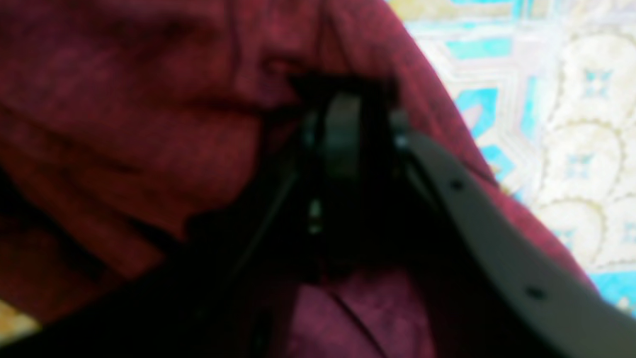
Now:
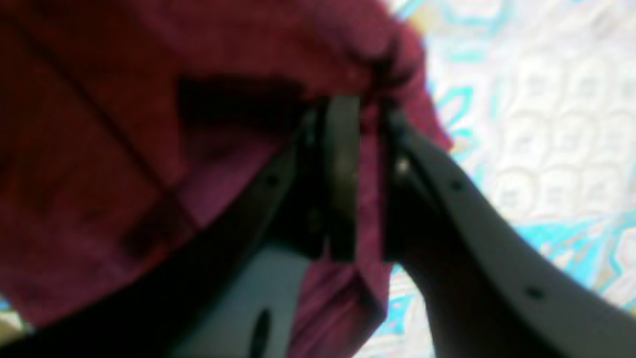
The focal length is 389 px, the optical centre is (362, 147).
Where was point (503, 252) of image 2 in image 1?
on the gripper
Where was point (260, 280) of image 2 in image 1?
on the gripper
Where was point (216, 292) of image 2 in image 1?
on the gripper
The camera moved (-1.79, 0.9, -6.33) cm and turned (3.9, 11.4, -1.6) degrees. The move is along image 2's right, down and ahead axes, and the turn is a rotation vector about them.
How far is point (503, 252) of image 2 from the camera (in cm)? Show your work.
Match in image 1: it moves with the camera, so can't triangulate
Depth ≈ 6.5 cm
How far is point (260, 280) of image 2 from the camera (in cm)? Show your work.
Match in image 1: it moves with the camera, so can't triangulate
Depth ≈ 6.9 cm
